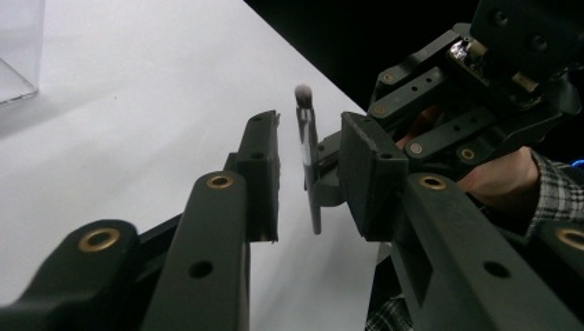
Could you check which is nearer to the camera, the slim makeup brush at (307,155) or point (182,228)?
point (182,228)
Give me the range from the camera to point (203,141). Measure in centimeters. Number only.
26.5
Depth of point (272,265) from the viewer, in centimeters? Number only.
23.1
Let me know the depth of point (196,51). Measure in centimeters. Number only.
33.8
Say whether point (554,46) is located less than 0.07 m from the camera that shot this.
No.
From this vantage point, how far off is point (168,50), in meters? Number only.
0.310
